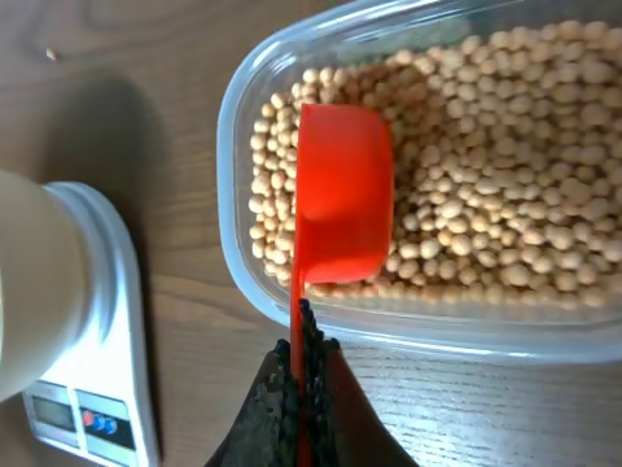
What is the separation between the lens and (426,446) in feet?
0.699

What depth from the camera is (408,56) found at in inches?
6.11

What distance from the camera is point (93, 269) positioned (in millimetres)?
274

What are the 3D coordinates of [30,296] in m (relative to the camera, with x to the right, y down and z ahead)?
(-0.157, 0.035, 0.227)

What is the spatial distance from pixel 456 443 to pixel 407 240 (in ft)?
0.371

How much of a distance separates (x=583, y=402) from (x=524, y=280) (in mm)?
81

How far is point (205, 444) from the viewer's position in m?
0.285

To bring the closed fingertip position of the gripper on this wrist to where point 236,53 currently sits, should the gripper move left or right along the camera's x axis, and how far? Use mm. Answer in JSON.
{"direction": "left", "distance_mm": 42}

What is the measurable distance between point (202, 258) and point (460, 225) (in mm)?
179

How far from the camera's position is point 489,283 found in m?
0.149

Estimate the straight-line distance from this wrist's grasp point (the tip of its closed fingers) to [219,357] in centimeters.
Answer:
19.4

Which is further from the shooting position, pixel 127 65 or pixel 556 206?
pixel 127 65

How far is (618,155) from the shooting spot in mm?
128

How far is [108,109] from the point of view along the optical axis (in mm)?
318

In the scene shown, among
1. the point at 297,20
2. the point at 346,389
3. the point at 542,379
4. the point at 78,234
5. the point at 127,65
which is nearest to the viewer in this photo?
the point at 346,389

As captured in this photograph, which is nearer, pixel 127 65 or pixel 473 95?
pixel 473 95

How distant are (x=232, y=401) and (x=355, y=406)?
22.8 cm

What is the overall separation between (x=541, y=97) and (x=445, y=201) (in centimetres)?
4.5

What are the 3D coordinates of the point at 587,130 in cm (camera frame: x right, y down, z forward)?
(8.7, -3.2, 13.5)

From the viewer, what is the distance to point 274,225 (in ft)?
0.587

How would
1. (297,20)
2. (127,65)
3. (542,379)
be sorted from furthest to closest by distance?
(127,65) > (297,20) > (542,379)

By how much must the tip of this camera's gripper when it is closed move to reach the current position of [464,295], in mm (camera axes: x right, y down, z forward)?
(58, -13, 55)

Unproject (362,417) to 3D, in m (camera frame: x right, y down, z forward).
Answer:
(0.008, 0.028, 0.065)

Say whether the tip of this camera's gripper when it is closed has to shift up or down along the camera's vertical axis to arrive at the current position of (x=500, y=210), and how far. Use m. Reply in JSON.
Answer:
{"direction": "up", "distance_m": 0.042}

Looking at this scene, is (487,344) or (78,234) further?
(78,234)

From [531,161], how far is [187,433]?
0.903 ft

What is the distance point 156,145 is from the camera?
295 millimetres
